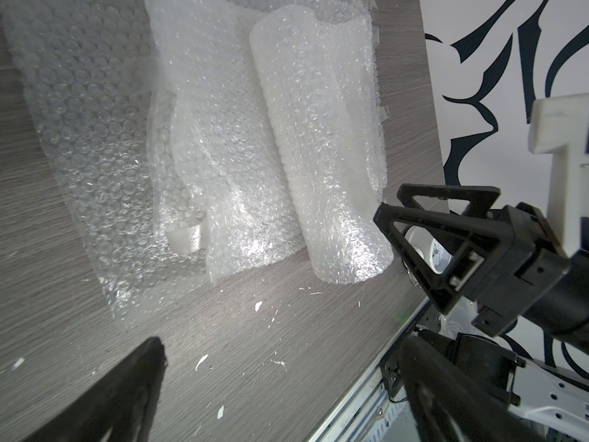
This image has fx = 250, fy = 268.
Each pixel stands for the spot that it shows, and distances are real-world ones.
> How far would I have to move to get from the spot at 558,81 to the spot at 400,169 in a straight line?
roughly 31.1 cm
> Okay, the spot at 294,177 versus the spot at 558,81: which one's closer to the camera?
the spot at 294,177
> Could you check which is nearer to the camera, the spot at 400,169 or the spot at 119,320?
the spot at 119,320
> Can you tell me which is farther away, the spot at 544,112 or the spot at 94,97?
the spot at 94,97
> For this image, determine the depth of the spot at 109,100.
roughly 18.6 cm
> Next, the distance between the spot at 119,320 and the spot at 94,97.
roughly 17.0 cm
